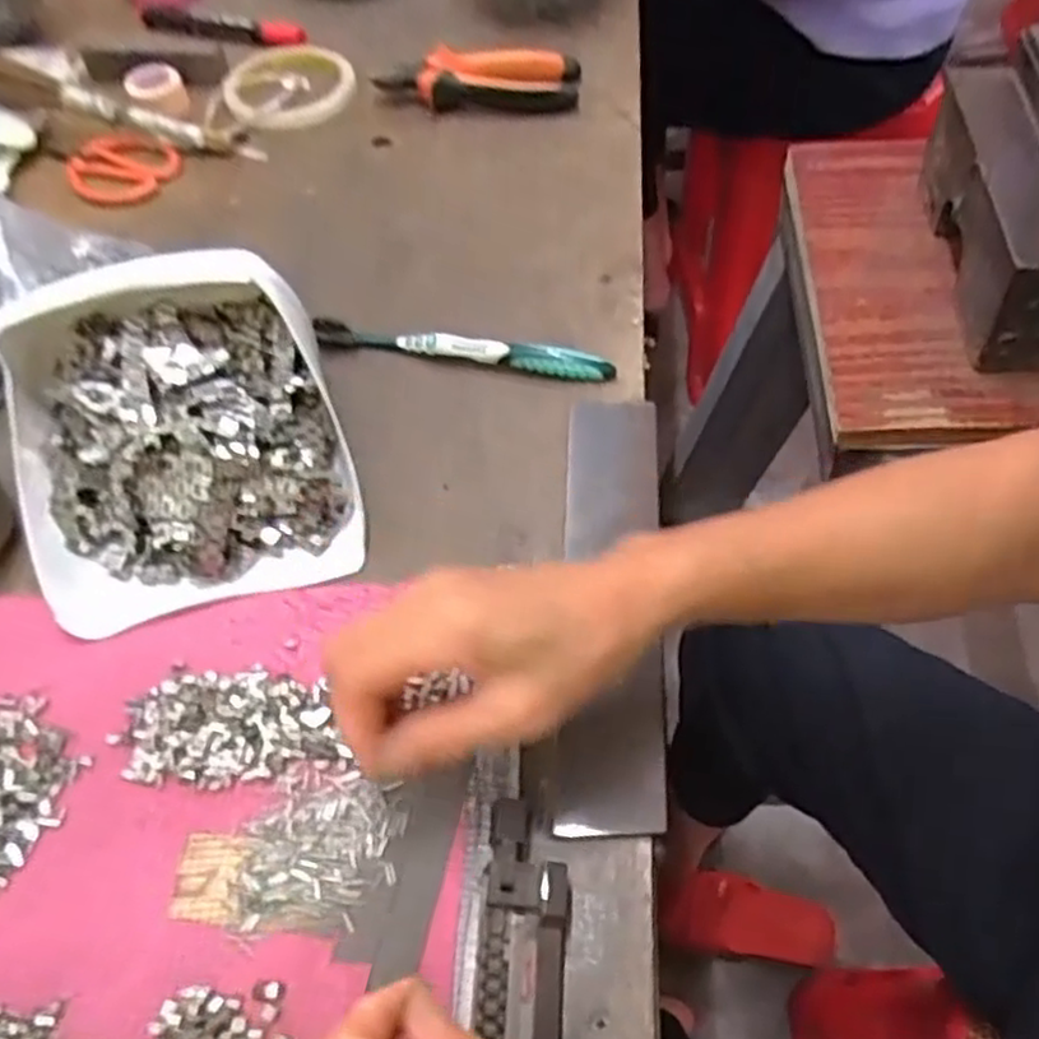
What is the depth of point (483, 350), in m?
0.512
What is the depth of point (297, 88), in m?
0.660
